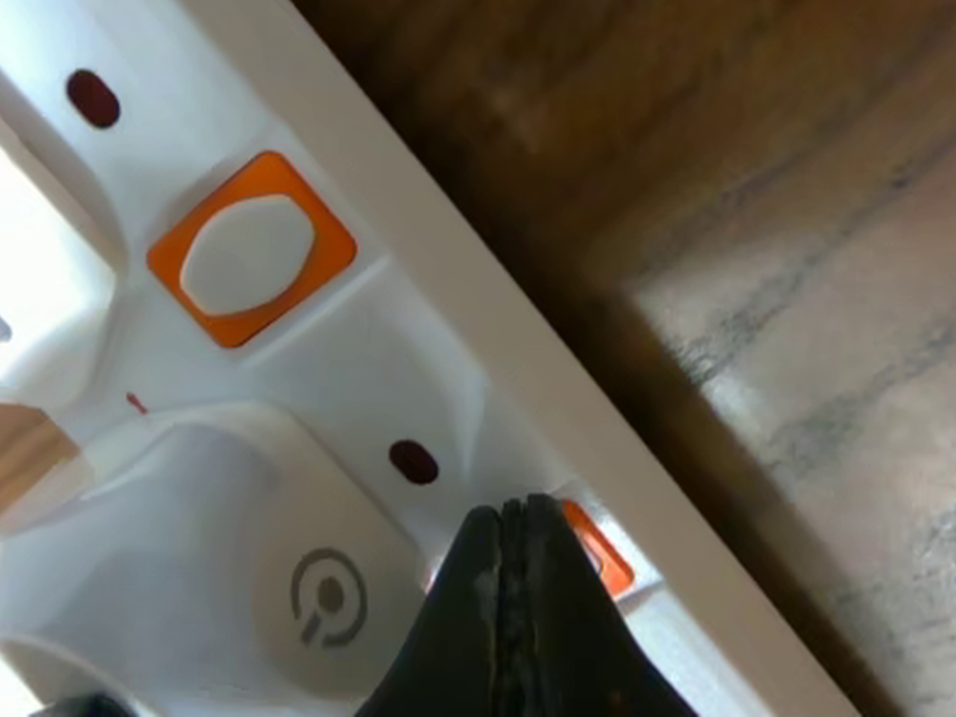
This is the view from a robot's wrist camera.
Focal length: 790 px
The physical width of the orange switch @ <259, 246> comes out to 0.016 metres.
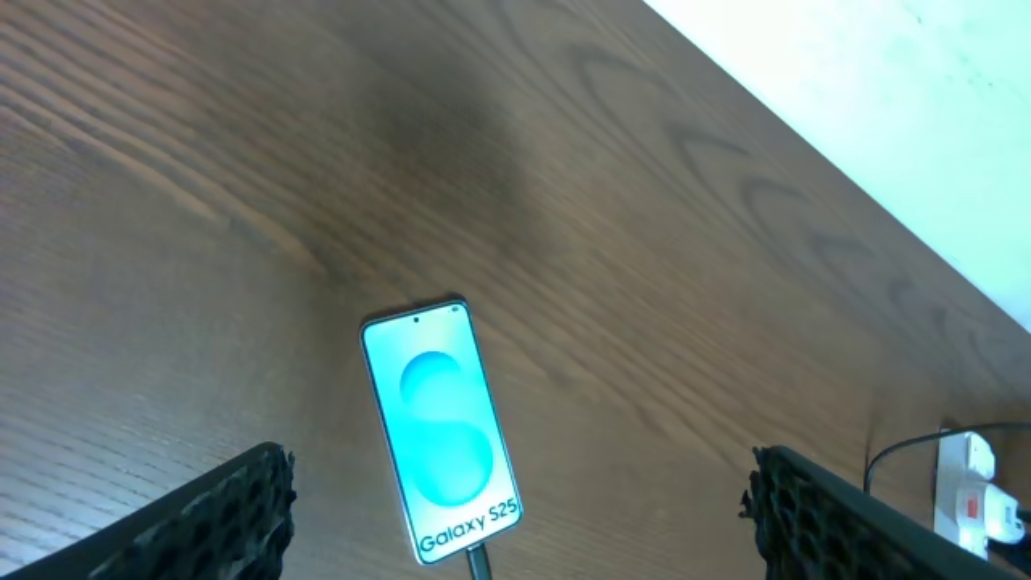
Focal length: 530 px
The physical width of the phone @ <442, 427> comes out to 0.067 metres.
